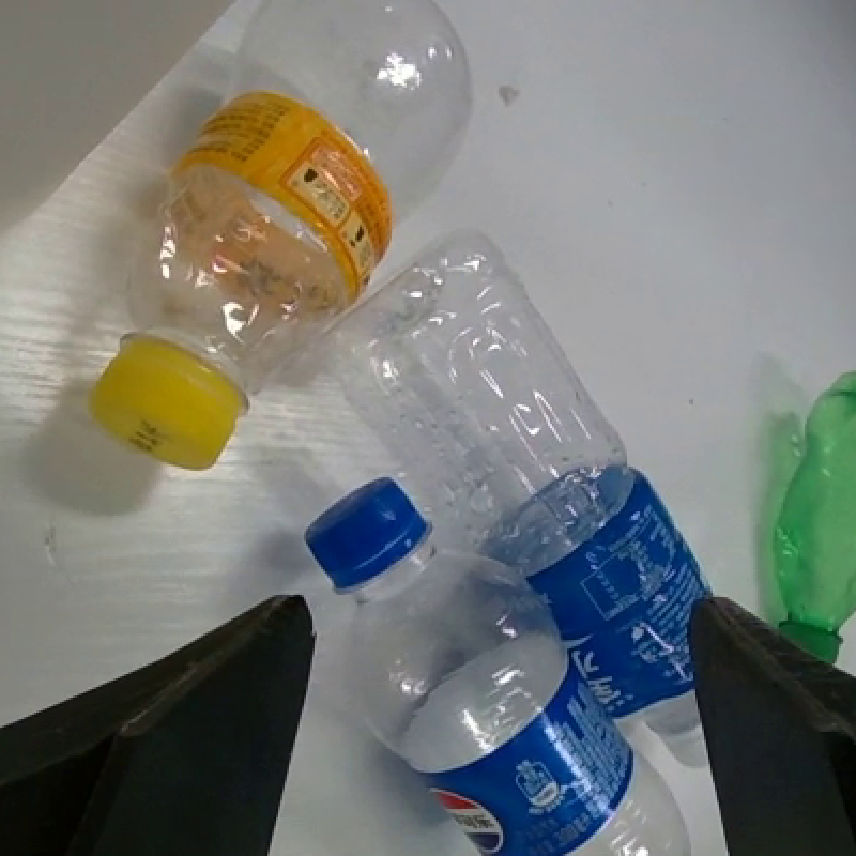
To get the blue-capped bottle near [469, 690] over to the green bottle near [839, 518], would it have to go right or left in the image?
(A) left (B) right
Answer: (B)
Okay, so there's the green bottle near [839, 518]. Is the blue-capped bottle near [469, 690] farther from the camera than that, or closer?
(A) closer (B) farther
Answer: (A)
